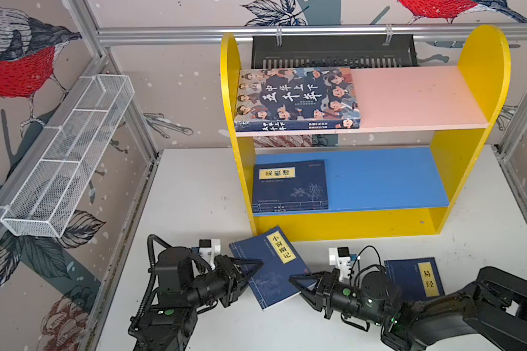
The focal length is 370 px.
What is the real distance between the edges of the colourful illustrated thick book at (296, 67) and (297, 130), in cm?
17.2
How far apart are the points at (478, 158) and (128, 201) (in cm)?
99.9
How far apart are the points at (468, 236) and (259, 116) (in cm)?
68.9
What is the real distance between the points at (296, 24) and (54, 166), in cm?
64.9
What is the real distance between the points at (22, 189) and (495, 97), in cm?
87.7
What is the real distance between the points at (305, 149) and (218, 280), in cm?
62.4
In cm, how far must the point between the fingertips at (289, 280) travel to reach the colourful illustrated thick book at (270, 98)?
37.6
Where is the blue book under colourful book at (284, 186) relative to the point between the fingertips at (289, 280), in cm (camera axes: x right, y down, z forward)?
-2.2, -19.6, 14.8
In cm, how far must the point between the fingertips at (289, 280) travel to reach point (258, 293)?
7.0
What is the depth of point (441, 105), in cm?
75.4
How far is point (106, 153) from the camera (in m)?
0.807
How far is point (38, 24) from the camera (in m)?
0.784
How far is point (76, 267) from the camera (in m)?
0.887
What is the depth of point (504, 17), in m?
0.936
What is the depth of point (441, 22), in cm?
95.1
